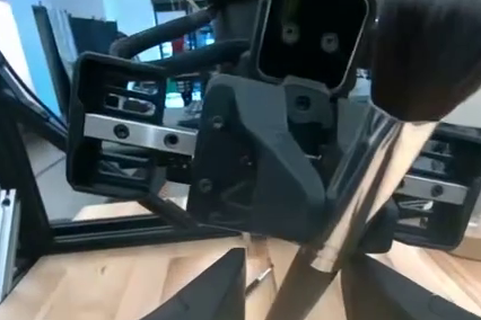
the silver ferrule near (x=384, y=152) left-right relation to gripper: right
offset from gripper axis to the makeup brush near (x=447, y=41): 2.0 cm right and 5.9 cm up
